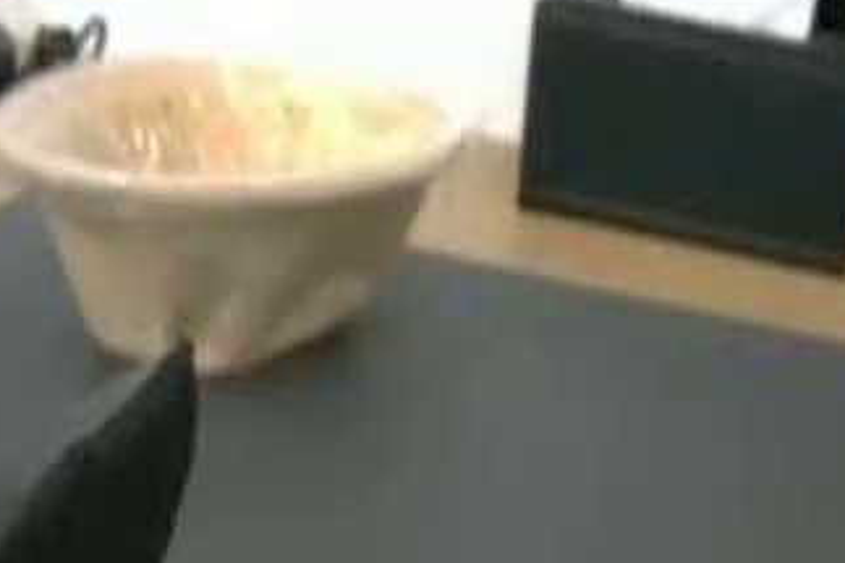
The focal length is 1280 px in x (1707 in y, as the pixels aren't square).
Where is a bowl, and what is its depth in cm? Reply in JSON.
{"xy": [223, 192], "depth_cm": 42.1}
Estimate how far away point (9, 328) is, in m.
0.487
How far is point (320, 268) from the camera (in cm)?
47.7
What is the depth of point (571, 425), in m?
0.503
